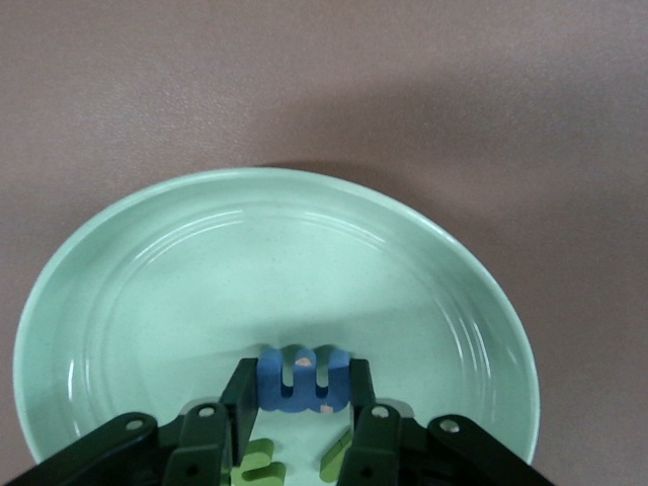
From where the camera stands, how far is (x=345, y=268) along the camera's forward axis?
6.03 inches

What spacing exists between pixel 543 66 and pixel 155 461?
0.569 ft

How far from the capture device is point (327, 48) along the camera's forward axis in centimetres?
13.6

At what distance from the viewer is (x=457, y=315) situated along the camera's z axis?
0.153 meters

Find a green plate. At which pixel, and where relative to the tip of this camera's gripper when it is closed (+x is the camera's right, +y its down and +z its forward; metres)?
(152, 263), offset (-0.059, -0.056, -0.010)

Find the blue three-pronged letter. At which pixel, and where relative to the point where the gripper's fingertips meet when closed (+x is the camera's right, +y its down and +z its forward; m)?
(302, 380), offset (0.001, -0.011, -0.013)

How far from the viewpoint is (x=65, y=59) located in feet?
0.458

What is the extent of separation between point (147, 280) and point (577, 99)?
0.575 feet

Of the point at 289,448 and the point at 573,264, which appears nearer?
the point at 573,264

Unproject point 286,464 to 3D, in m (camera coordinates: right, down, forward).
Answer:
(-0.019, 0.102, 0.183)

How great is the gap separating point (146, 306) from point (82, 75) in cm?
9.0

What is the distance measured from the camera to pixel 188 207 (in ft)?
0.457

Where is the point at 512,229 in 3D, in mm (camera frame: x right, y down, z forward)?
(72, -7, 152)

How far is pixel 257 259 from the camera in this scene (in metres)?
0.154

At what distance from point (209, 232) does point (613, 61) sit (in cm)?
15.5

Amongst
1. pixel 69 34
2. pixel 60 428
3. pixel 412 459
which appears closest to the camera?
pixel 412 459

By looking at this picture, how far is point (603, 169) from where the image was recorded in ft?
0.474

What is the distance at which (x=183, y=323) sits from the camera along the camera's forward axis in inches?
6.45

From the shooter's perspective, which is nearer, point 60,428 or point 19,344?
point 19,344
